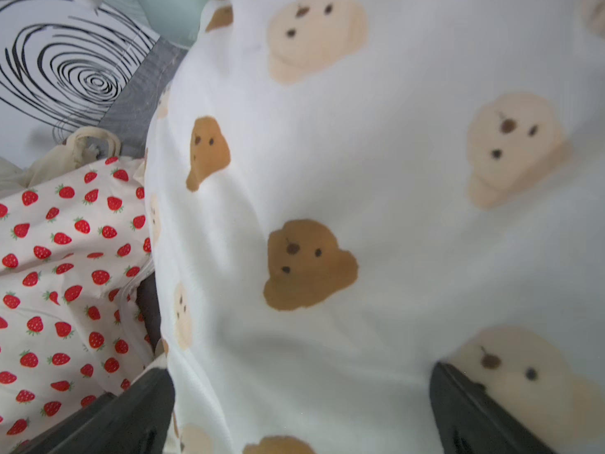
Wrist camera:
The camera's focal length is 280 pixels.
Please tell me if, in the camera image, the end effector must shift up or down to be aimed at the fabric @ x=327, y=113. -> Up
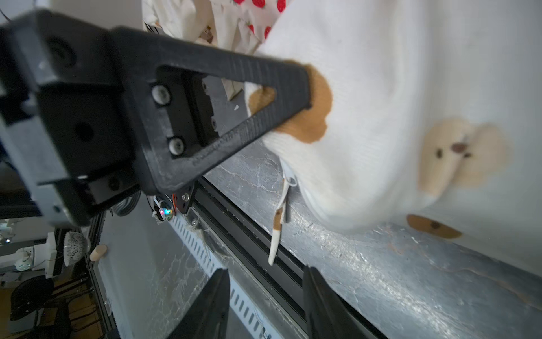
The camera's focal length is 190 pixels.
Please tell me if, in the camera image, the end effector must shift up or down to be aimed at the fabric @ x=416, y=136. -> Up
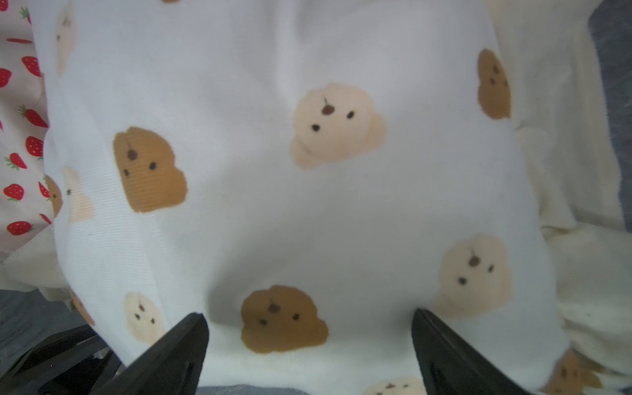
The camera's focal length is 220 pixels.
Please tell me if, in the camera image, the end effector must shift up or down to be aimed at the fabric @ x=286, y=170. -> Up
